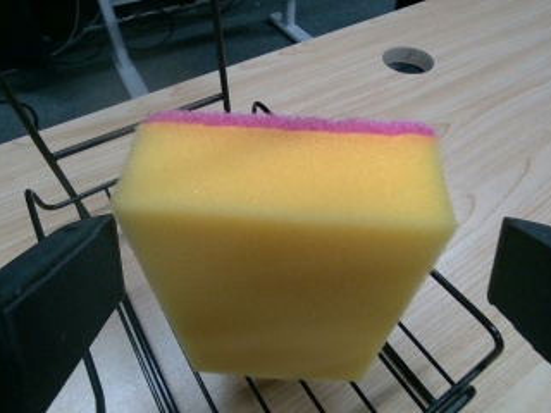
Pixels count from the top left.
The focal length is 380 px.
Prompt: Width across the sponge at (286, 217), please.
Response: 6.5 cm.

